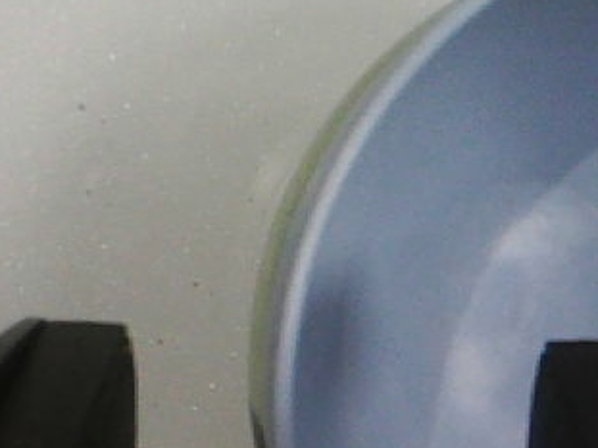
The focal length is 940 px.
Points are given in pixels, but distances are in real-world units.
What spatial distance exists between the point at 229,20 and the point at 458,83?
6.3 centimetres

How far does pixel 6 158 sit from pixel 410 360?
0.093 meters

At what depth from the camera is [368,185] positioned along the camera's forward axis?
16.7 centimetres

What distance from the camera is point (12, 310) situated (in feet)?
0.662

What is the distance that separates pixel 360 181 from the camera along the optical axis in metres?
0.165

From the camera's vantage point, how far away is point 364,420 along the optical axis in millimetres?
175

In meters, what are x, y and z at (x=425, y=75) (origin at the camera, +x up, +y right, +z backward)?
(0.025, 0.021, -0.157)

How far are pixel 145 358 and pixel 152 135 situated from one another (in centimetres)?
4.7

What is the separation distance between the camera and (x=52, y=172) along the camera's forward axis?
7.92 inches

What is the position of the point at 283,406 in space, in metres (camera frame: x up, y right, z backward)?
(-0.026, -0.002, -0.135)

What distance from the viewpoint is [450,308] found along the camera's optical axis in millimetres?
190

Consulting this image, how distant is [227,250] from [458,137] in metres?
0.059

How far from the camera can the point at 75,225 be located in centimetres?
20.2

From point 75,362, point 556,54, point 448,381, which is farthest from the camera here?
point 448,381

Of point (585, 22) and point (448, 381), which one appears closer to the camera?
point (585, 22)

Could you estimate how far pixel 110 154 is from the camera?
0.662ft

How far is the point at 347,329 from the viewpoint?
0.571 ft

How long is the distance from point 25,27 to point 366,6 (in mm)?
72

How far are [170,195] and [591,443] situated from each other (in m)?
0.128

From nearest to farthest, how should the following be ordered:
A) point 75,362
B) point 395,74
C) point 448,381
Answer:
1. point 75,362
2. point 395,74
3. point 448,381

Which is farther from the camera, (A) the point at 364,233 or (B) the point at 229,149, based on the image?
(B) the point at 229,149

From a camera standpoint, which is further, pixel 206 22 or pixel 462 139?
pixel 206 22

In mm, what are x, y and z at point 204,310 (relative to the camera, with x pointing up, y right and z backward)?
(-19, -20, -205)
